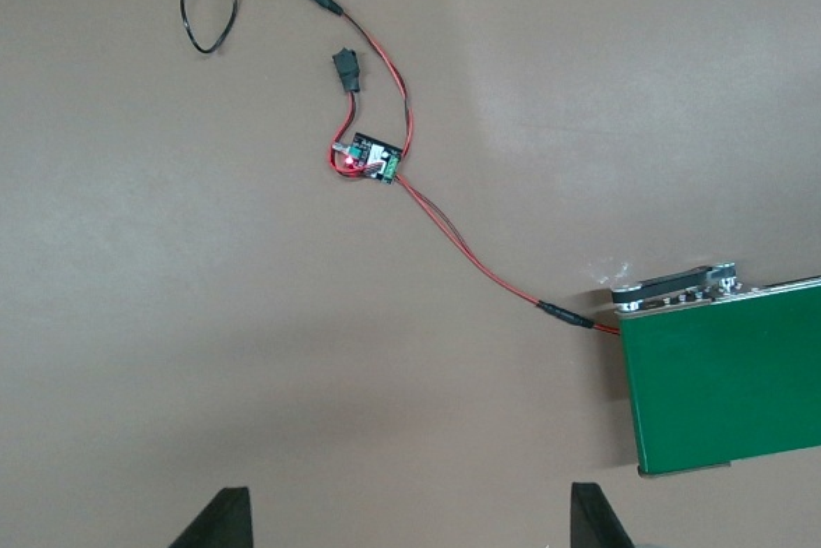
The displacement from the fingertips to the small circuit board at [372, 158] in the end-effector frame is 2.5 inches to the left, 6.3 inches up and 14.7 inches forward.
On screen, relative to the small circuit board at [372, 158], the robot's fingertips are lower.
